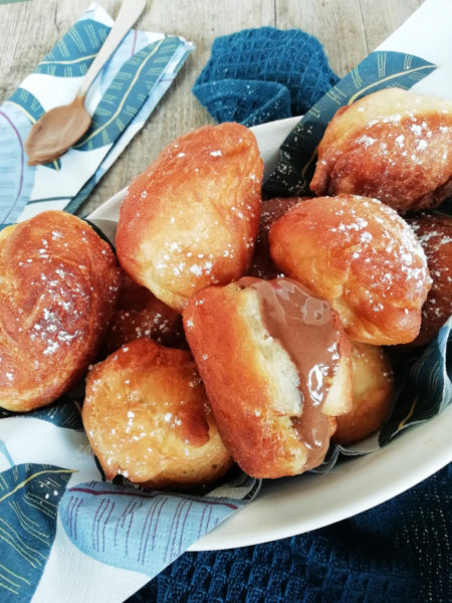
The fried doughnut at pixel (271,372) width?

approximately 5.6 centimeters

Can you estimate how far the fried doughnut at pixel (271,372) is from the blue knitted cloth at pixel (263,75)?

approximately 26.7 centimeters

